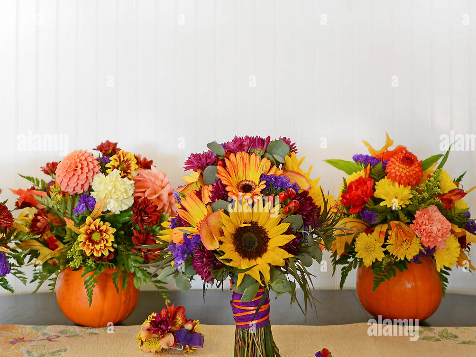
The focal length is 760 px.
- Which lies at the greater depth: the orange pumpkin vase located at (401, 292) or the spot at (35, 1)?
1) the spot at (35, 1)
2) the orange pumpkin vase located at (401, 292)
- 1) the spot at (35, 1)
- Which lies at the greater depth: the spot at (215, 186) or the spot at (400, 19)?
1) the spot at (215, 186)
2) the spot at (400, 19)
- 2) the spot at (400, 19)
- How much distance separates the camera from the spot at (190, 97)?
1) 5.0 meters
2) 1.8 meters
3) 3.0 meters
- 2) 1.8 meters
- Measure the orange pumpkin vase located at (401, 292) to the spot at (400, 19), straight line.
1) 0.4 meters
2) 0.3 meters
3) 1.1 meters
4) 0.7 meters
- 4) 0.7 meters
